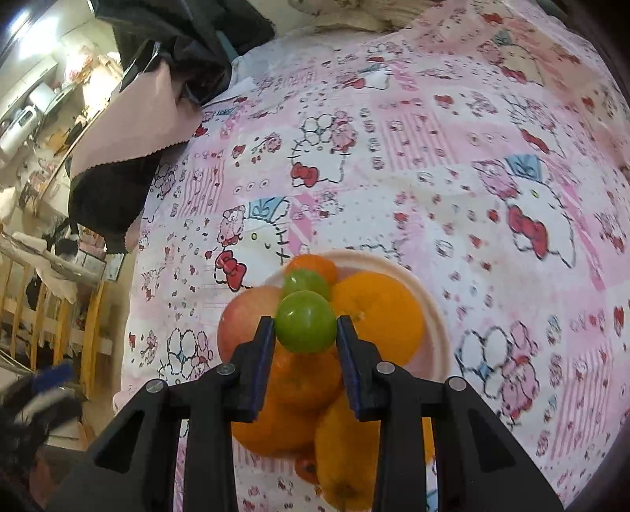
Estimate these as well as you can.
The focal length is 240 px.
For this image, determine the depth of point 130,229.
Point 130,229 sits about 38.0 centimeters away.
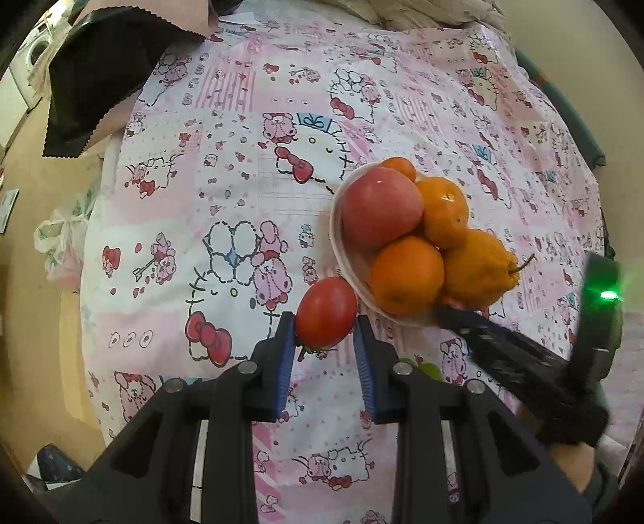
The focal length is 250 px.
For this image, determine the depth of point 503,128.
Point 503,128 sits about 46.8 centimeters away.
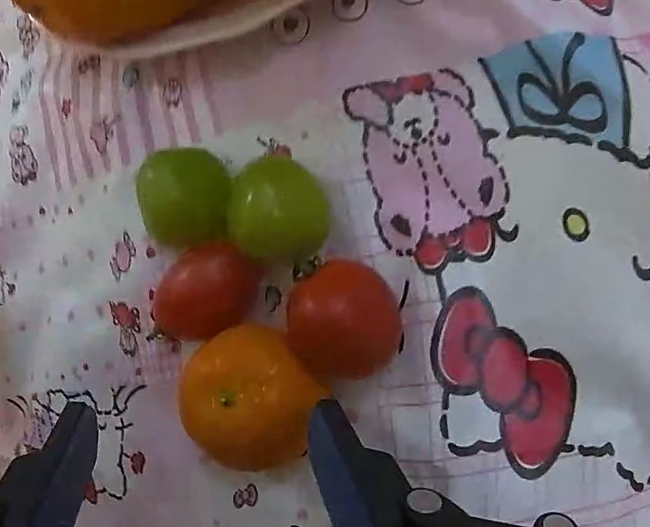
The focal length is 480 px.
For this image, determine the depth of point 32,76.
Point 32,76 sits about 18.3 centimeters away.
